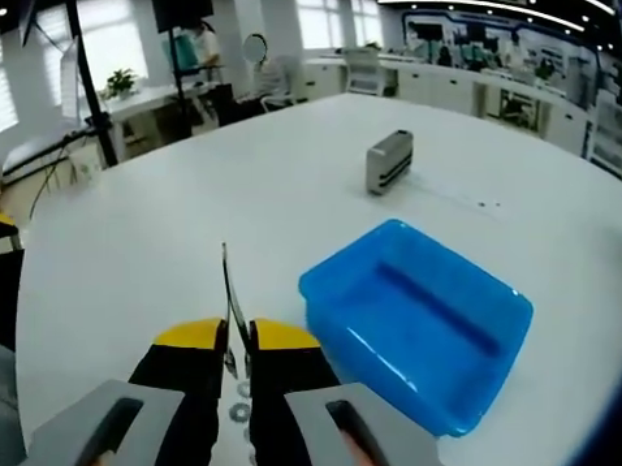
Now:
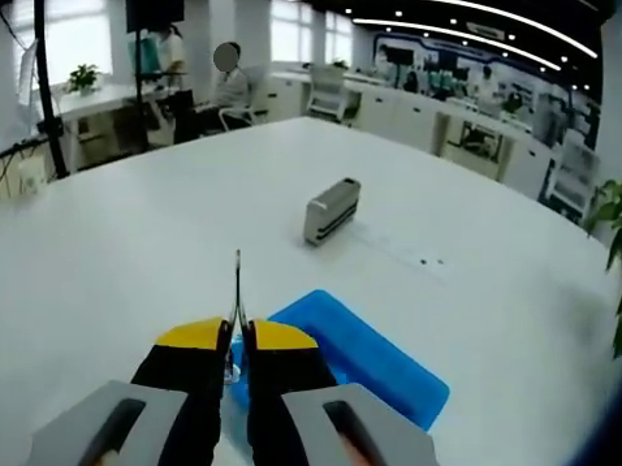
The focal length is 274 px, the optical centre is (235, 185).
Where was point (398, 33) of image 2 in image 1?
[424, 9]
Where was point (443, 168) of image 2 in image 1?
[487, 128]
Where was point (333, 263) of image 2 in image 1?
[398, 208]
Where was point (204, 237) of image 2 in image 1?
[268, 196]
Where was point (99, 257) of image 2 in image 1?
[161, 224]
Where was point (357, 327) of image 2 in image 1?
[434, 251]
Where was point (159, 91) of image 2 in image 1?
[199, 87]
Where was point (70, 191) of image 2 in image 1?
[125, 175]
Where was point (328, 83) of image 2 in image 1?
[364, 65]
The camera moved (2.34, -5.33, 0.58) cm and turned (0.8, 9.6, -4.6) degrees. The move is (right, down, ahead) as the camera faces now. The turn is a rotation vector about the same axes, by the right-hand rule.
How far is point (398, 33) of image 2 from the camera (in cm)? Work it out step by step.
Same point in image 1: (424, 9)
Lens distortion: too large to triangulate
Estimated depth ≈ 464.3 cm
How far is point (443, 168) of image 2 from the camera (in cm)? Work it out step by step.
Same point in image 1: (487, 128)
Lens distortion: too large to triangulate
Estimated depth ≈ 62.6 cm
